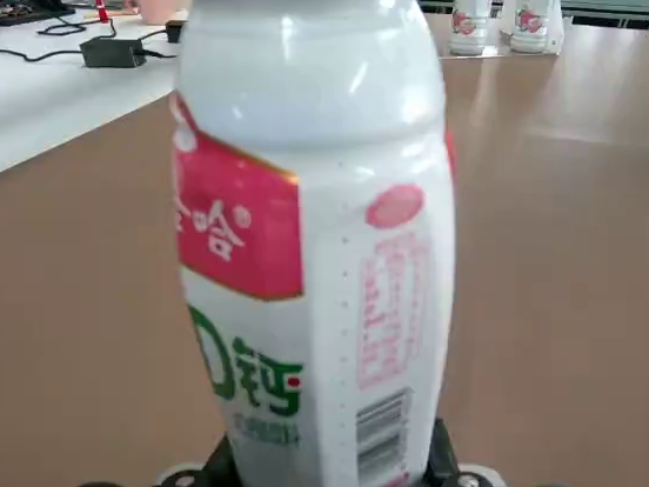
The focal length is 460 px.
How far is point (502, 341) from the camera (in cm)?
25.7
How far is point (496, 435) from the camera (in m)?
0.210
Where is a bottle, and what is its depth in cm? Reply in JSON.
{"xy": [314, 211], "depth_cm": 6.9}
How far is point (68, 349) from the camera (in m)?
0.245
